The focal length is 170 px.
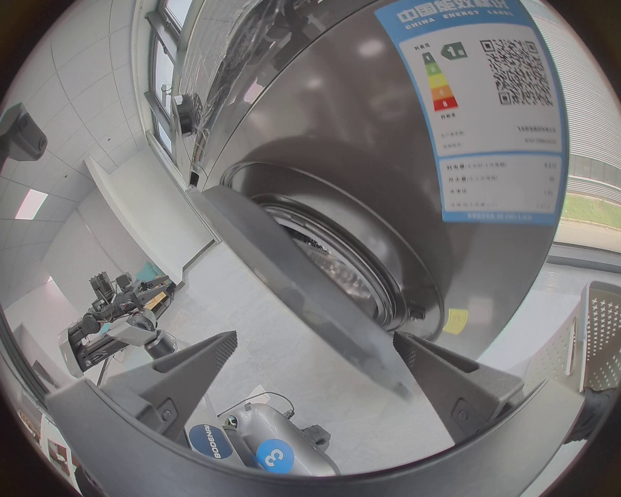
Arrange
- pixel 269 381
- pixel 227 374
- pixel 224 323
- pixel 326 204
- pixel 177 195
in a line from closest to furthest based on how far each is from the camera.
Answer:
pixel 326 204
pixel 269 381
pixel 227 374
pixel 224 323
pixel 177 195

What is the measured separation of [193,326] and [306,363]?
1.27 m

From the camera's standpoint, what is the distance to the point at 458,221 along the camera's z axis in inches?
2.81

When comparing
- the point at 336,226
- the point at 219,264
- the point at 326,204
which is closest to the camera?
the point at 326,204

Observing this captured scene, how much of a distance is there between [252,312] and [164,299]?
2069mm

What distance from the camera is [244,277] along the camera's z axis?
4.921 ft

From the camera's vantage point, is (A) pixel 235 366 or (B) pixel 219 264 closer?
(A) pixel 235 366

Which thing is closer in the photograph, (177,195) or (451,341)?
(451,341)

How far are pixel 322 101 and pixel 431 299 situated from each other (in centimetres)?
16.9

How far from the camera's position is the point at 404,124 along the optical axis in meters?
0.06

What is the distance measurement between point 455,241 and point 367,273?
10.2cm

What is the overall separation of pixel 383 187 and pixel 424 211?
0.03 metres

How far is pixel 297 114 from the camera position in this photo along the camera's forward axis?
8.3cm

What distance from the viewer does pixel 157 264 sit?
78.63 inches

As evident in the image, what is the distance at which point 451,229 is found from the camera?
0.254 feet

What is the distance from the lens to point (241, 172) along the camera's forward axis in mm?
174

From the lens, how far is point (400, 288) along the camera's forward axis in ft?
0.52

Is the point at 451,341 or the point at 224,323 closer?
the point at 451,341

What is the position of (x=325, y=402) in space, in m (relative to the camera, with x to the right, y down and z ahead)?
(0.049, 0.542, 0.463)

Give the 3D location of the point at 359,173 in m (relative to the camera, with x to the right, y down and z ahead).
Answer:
(0.028, -0.044, 0.091)

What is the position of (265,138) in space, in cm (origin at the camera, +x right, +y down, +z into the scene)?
(-3.5, -8.4, 11.0)

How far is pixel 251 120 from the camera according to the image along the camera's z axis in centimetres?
10.2

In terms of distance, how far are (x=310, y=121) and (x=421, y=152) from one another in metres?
0.06
